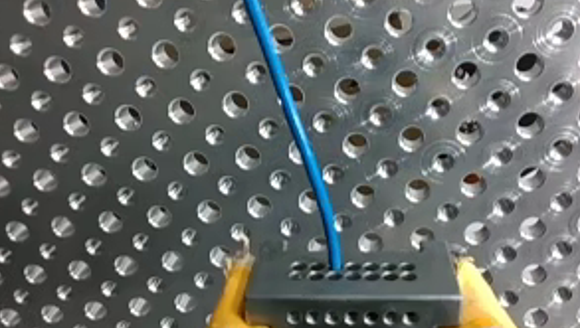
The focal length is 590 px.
Question: distance from camera to the grey connector at (396, 295)? Use centimeters. Number only.
Answer: 11.0

Question: Tell me how far into the scene the spot at pixel (341, 72) sits, measured from the camera. Use centimeters. Number only.
Answer: 20.4

Question: If you measured straight from the grey connector at (396, 295) to the spot at pixel (101, 30) with a ruler, what would you get? Use centimeters. Number only.
Answer: 15.0

Question: How far is the spot at pixel (159, 295) from where the picture was taken? Use centimeters. Number only.
Answer: 25.1

Question: Is distance camera to the spot at pixel (234, 16) smaller than 30 centimetres?
Answer: Yes

Question: depth from camera for the spot at pixel (101, 30)
Use centimeters. Number only.
Answer: 21.3

